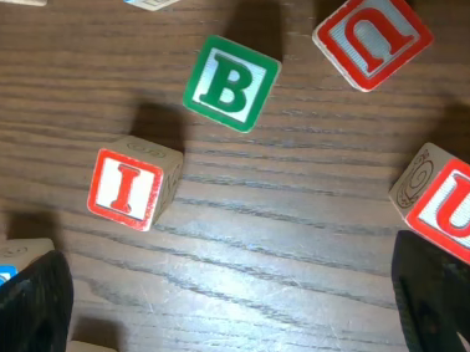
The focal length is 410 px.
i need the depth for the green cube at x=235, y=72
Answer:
15.3 cm.
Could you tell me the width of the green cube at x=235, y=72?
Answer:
3.0 cm.
